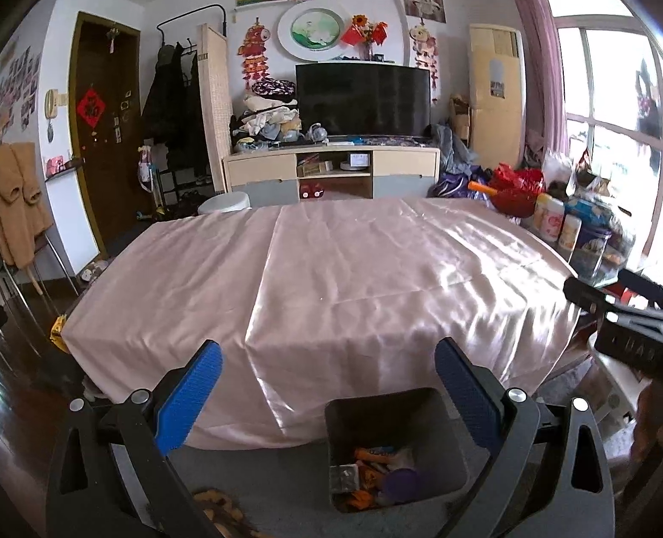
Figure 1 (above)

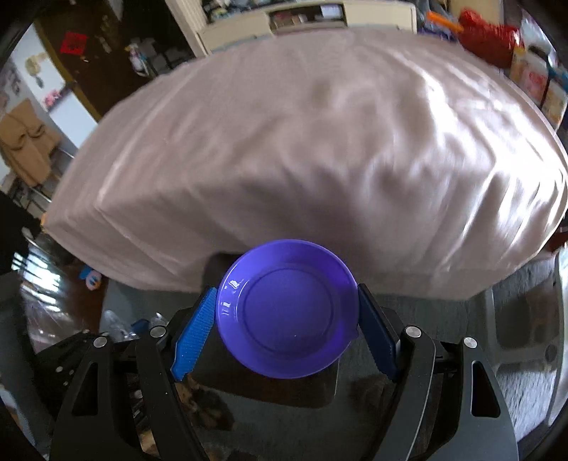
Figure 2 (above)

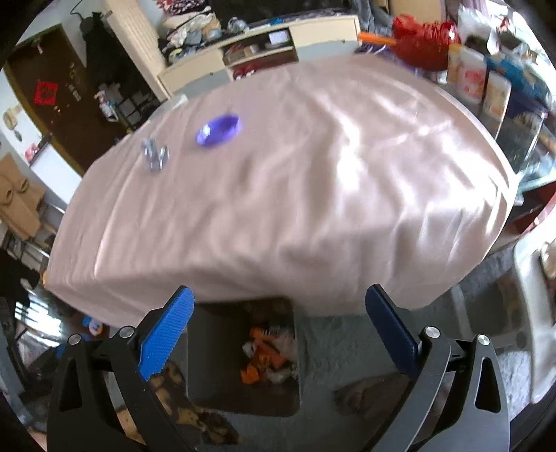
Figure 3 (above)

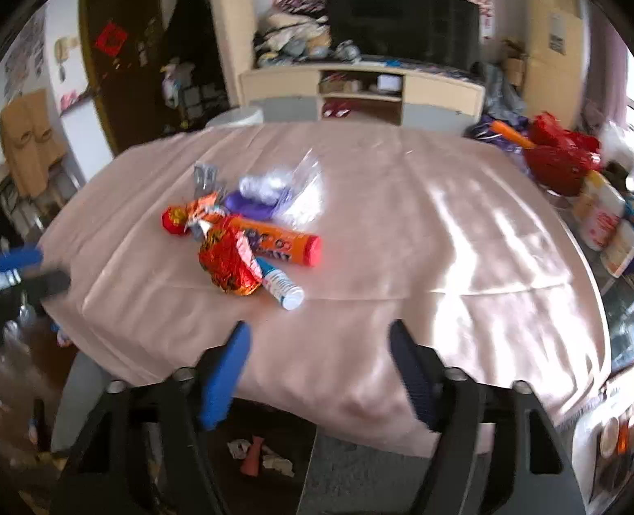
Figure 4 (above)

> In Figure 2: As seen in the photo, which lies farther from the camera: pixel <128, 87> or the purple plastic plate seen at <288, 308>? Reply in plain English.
Comparing how far pixel <128, 87> and the purple plastic plate seen at <288, 308> are from the camera, the farther is pixel <128, 87>.
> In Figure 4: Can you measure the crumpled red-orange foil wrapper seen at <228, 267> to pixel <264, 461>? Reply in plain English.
The distance from the crumpled red-orange foil wrapper seen at <228, 267> to pixel <264, 461> is 41.4 centimeters.
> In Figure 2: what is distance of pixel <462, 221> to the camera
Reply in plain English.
Relative to the camera, pixel <462, 221> sits at a depth of 14.8 centimeters.
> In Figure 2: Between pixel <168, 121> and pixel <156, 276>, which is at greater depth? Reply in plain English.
Of pixel <168, 121> and pixel <156, 276>, the one farther from the camera is pixel <156, 276>.
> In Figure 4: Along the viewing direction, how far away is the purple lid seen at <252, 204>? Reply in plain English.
Measured from the camera, the purple lid seen at <252, 204> is 25.5 centimeters away.
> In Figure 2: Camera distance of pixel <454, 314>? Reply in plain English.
Along the camera's viewing axis, pixel <454, 314> is 35.8 centimeters out.
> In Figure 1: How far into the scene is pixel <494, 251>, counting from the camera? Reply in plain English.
Pixel <494, 251> has a depth from the camera of 45.0 centimeters.
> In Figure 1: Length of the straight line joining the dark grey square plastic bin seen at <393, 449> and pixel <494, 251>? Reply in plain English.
Measured in 3D, the distance from the dark grey square plastic bin seen at <393, 449> to pixel <494, 251> is 46.5 centimeters.
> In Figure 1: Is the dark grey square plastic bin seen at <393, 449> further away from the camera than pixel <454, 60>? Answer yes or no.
no
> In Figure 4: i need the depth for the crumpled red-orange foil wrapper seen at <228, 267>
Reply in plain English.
The image puts the crumpled red-orange foil wrapper seen at <228, 267> at a depth of 17.9 centimeters.
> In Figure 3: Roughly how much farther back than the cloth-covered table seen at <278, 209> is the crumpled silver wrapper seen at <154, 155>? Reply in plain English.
Along the optical axis, the crumpled silver wrapper seen at <154, 155> lies beyond the cloth-covered table seen at <278, 209> by 8.9 centimeters.
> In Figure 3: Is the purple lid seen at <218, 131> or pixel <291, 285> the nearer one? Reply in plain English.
Weighing the purple lid seen at <218, 131> against pixel <291, 285> for camera distance, the nearer is pixel <291, 285>.
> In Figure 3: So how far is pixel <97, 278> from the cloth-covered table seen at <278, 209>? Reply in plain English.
The Euclidean distance from pixel <97, 278> to the cloth-covered table seen at <278, 209> measures 29.4 centimeters.
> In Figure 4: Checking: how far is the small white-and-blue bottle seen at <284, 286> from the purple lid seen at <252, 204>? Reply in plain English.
The purple lid seen at <252, 204> lies at a distance from the small white-and-blue bottle seen at <284, 286> of about 11.3 centimeters.
